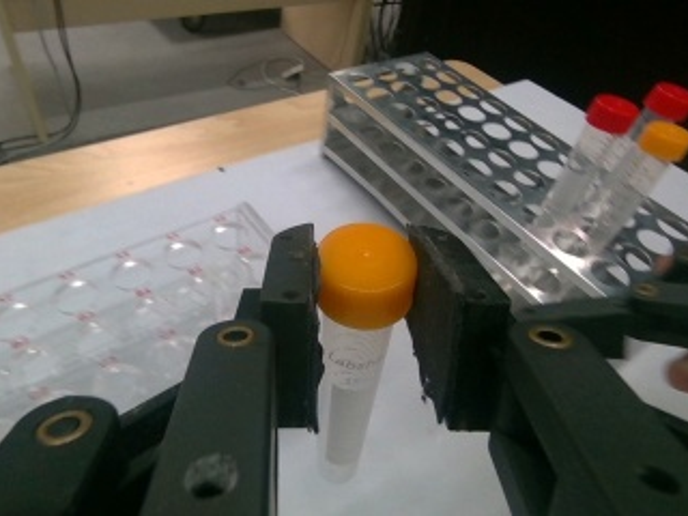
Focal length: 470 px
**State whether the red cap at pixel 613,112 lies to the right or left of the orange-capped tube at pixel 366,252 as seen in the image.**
Right

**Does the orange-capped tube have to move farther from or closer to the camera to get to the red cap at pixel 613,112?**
Farther

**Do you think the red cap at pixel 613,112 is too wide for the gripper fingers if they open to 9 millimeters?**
Yes

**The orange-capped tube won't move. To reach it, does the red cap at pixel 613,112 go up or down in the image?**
Down

